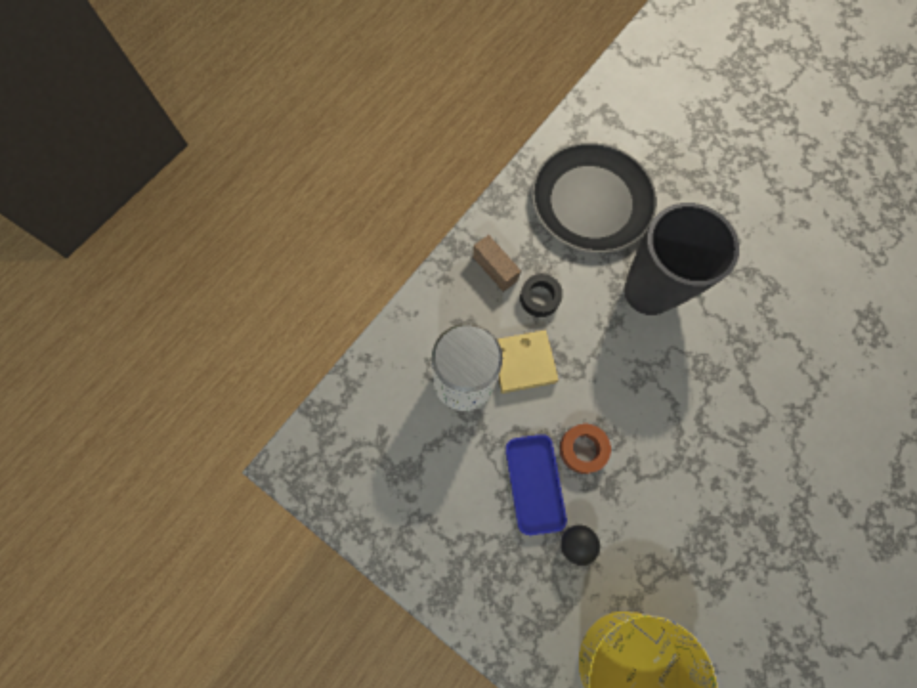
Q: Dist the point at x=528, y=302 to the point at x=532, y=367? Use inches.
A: 3.3in.
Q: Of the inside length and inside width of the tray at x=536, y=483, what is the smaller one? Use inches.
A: 2.0in.
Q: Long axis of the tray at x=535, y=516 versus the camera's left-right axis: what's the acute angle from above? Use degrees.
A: 82°.
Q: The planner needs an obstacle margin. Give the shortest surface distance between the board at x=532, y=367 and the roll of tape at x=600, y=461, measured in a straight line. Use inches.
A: 2.3in.
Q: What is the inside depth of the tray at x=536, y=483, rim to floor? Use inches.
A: 0.3in.
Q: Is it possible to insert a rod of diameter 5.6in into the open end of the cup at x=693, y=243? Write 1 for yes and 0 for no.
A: 0
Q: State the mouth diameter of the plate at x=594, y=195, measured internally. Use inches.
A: 6.3in.
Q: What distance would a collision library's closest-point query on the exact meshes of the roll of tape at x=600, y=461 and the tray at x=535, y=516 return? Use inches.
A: 0.3in.
